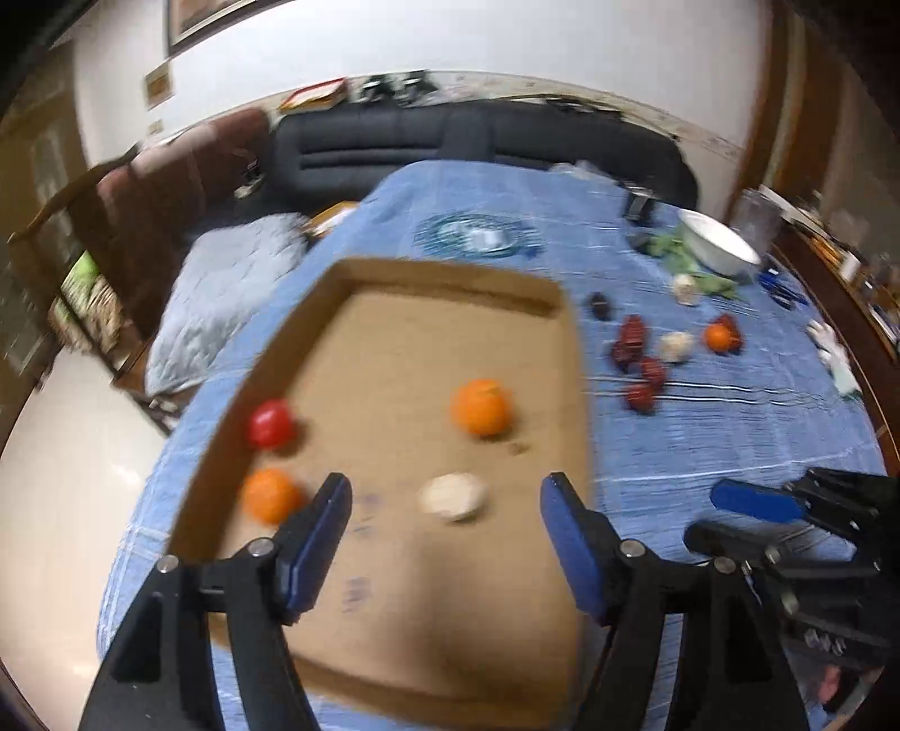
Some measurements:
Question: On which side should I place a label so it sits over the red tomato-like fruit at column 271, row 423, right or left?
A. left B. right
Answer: A

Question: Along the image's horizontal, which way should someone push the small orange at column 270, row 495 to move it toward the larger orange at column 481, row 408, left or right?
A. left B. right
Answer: B

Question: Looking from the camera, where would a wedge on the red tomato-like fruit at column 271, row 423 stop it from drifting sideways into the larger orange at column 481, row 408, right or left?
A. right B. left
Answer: A

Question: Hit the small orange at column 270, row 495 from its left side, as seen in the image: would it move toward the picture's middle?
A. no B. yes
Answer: B

